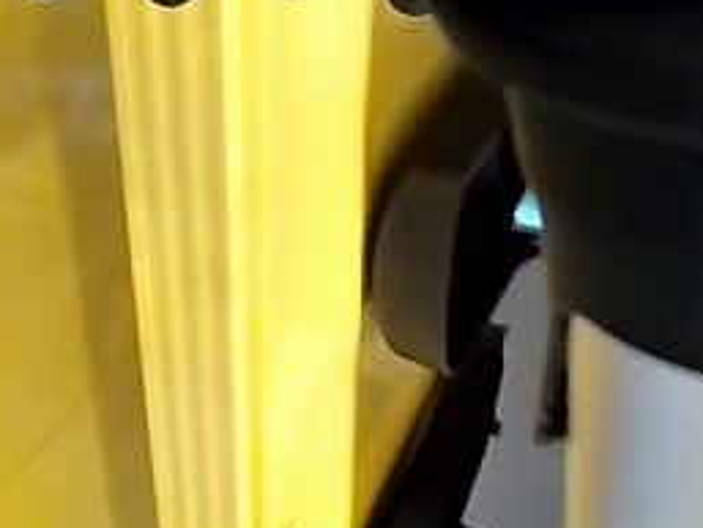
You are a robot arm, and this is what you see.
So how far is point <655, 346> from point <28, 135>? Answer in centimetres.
66.7 cm
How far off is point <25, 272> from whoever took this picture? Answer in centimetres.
70.0 cm
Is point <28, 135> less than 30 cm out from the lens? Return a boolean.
false
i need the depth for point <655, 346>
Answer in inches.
2.9 in
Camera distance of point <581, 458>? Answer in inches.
3.4 in
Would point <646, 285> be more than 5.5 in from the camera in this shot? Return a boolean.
false
